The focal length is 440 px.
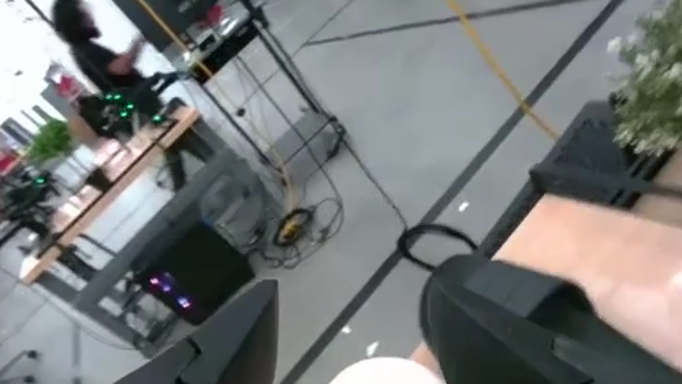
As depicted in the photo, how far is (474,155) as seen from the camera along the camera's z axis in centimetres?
214.5

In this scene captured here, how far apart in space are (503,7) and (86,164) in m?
2.725

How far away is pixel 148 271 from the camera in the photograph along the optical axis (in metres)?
2.163

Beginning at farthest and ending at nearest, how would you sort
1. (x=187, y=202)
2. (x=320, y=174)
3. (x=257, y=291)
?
(x=320, y=174)
(x=187, y=202)
(x=257, y=291)

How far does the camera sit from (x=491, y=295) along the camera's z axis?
12.41 inches

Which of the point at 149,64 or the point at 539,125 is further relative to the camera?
the point at 149,64

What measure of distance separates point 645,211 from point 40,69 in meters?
3.211

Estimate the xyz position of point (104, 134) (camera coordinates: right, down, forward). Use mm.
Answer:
(-1446, -351, 2615)

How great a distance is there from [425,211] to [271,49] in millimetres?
1430

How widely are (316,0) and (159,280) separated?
3.841 meters

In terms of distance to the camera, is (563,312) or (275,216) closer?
(563,312)

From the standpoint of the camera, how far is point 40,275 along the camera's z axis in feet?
6.912

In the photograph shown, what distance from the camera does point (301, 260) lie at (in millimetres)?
2299

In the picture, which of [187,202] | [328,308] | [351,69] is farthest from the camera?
[351,69]

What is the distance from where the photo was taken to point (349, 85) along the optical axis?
11.778 ft

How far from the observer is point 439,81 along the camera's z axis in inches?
111.98

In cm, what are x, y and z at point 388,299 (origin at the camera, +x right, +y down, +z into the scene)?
(18.9, 43.7, 178.3)

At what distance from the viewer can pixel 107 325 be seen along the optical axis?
2.347 metres

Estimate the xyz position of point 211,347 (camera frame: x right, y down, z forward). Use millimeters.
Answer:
(-20, 24, 67)

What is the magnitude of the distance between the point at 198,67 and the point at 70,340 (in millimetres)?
2320

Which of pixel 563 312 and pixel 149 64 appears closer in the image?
pixel 563 312

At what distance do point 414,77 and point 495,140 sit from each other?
1.063 meters

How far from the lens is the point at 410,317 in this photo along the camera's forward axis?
166.1 cm
